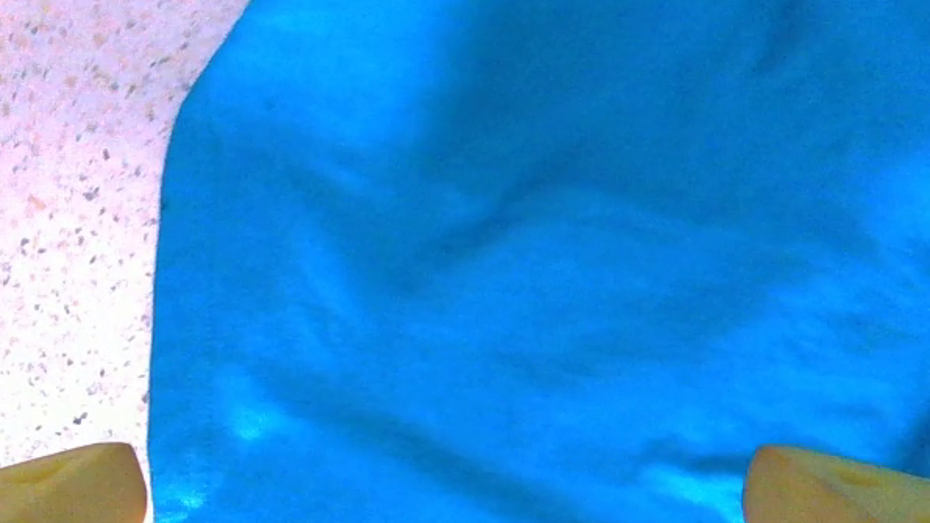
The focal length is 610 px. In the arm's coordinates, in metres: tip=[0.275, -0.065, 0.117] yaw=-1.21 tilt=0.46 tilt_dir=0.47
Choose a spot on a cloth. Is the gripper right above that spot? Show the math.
Cloth: pixel (546, 192)
Where the gripper would land: (459, 357)
Gap right in the image ≈ 0.027 m
Gap up in the image ≈ 0.053 m
Image right, in the arm's axes = (cos(yaw), sin(yaw)) = (cos(-1.21), sin(-1.21)) = (0.353, -0.936)
Image up, in the arm's axes = (-sin(yaw), cos(yaw)) = (0.936, 0.353)
Move = gap right * image right + gap up * image up = 0.027 * (0.353, -0.936) + 0.053 * (0.936, 0.353) = (0.059, -0.007) m
New position = tip + move = (0.275, -0.065) + (0.059, -0.007) = (0.334, -0.072) m
Length of the move = sqrt(0.059^2 + (-0.007)^2) = 0.059 m
Lined up (within 0.02 m)? 0.059 >= 0.02, so no
